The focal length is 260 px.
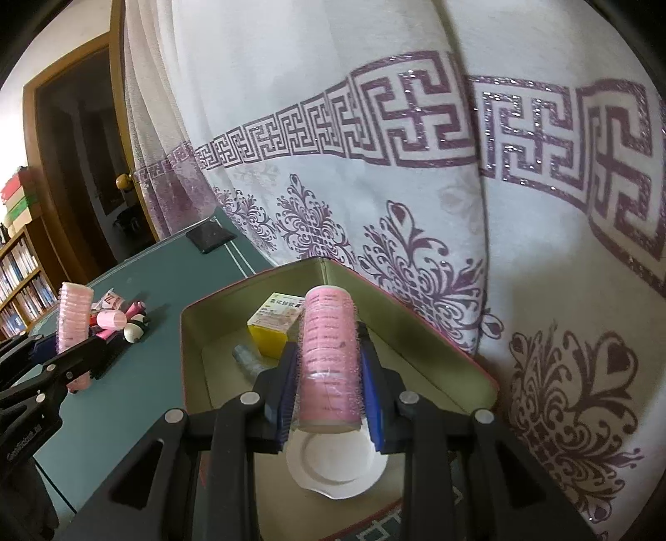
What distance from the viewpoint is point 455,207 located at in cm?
9.8

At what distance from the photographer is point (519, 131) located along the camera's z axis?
70 millimetres

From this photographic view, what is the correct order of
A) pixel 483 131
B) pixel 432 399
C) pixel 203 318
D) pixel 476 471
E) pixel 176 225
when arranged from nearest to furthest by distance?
pixel 476 471 < pixel 483 131 < pixel 432 399 < pixel 203 318 < pixel 176 225

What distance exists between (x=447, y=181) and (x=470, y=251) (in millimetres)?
37

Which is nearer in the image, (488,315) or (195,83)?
(488,315)

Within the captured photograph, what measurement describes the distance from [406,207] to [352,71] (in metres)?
0.07

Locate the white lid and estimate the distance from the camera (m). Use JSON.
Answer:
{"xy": [333, 470], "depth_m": 0.131}

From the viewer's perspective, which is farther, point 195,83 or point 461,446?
point 195,83

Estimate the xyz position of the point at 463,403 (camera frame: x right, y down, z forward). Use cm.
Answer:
(10.3, 9.1, 16.0)

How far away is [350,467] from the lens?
0.429 ft

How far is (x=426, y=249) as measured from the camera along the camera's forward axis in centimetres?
12.6

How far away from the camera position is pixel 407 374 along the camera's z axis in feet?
0.69

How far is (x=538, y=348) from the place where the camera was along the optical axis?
97mm

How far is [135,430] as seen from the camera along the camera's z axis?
0.18m

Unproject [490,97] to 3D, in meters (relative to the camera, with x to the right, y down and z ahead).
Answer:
(0.069, -0.080, 0.070)

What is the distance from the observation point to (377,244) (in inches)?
7.04

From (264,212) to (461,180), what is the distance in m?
0.29

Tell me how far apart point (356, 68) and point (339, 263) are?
0.20 m
